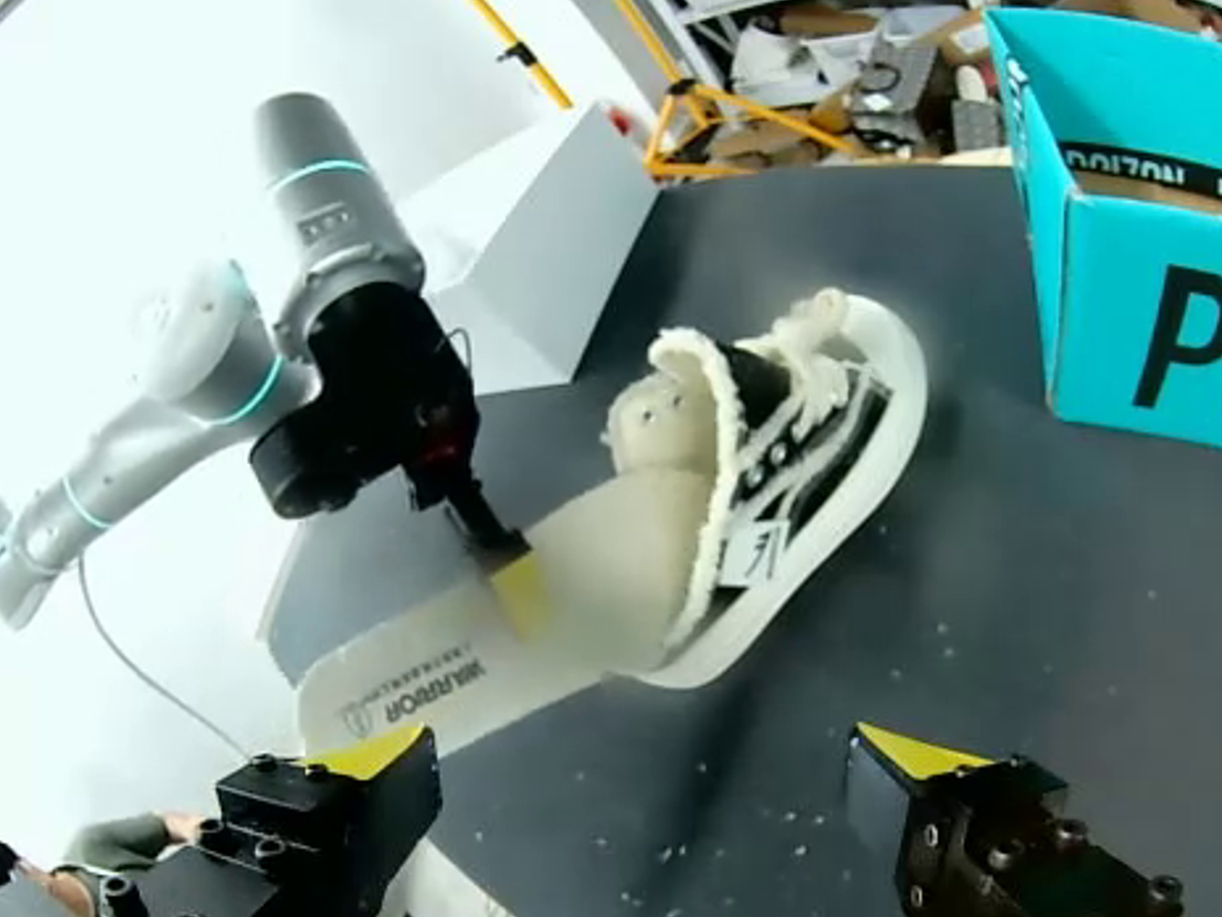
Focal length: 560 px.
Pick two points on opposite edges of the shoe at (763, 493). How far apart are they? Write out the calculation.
Physical size ≈ 13.5 cm
Edges: (640, 380), (830, 555)
Apparent size = √((830 - 640)² + (555 - 380)²) = 258 px
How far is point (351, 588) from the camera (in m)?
0.544
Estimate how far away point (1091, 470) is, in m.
0.232
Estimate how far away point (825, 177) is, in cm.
43.2
